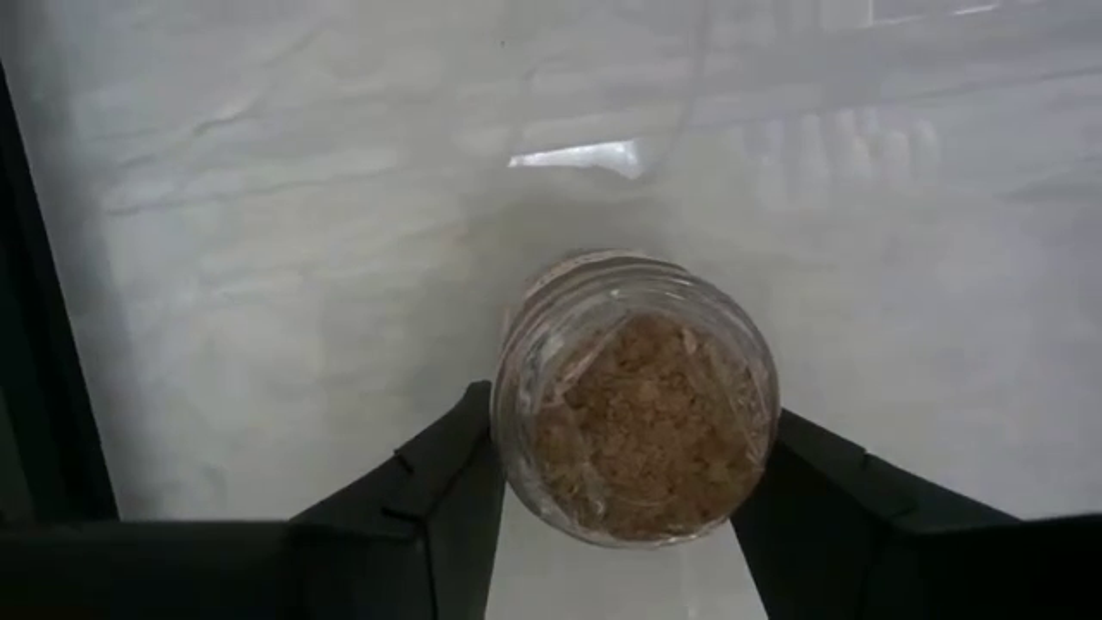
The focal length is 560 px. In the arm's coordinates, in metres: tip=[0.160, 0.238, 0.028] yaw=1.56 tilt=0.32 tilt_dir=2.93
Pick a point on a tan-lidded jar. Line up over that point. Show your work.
Tan-lidded jar: pixel (636, 400)
Going straight down, the gripper lands at: (607, 412)
Error right in the picture ≈ -0.001 m
Error up in the picture ≈ 0.009 m
Picture right, in the arm's axes = (cos(yaw), sin(yaw)) = (cos(1.56), sin(1.56)) = (0.011, 1.000)
Picture up, in the arm's axes = (-sin(yaw), cos(yaw)) = (-1.000, 0.011)
Move = error right × picture right + error up × picture up = -0.001 × (0.011, 1.000) + 0.009 × (-1.000, 0.011) = (-0.009, -0.001) m
Target = tip + move = (0.160, 0.238) + (-0.009, -0.001) = (0.151, 0.237) m
Length of the move = √((-0.009)² + (-0.001)²) = 0.009 m
Lined up before moving (within 0.02 m)? 0.009 < 0.02, so yes
